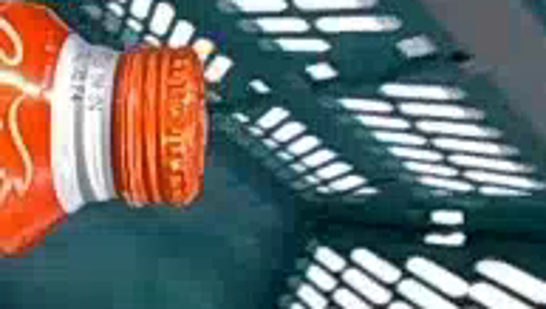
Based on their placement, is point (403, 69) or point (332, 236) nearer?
point (403, 69)

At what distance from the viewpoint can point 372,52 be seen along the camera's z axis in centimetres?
25.8

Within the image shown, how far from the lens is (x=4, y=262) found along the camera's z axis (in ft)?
1.070

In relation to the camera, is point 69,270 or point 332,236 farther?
point 332,236

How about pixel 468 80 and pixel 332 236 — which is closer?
pixel 468 80

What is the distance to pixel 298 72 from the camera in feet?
0.969

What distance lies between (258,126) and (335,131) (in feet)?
0.178

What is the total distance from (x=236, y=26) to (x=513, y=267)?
0.174m

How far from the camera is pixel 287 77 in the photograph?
30.2 cm

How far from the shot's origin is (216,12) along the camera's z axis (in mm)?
278

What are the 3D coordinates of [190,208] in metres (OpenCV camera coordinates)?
(-0.054, 0.035, 0.396)

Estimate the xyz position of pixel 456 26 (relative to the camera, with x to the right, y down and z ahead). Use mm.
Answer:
(61, -44, 220)

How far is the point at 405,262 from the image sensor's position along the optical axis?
0.360m

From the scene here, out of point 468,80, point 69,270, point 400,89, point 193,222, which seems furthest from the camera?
point 193,222

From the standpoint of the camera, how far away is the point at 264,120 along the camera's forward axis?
1.165 ft

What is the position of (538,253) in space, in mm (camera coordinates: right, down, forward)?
(121, 45, 310)

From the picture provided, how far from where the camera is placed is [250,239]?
1.392 feet

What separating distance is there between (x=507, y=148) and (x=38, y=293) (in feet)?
0.826

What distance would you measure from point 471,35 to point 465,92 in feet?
0.119

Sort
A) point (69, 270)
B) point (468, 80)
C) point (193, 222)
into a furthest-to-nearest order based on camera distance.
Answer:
point (193, 222), point (69, 270), point (468, 80)

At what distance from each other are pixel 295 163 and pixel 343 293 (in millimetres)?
82

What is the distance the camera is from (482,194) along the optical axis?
31.7 cm

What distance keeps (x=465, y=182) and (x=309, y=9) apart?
0.124 metres
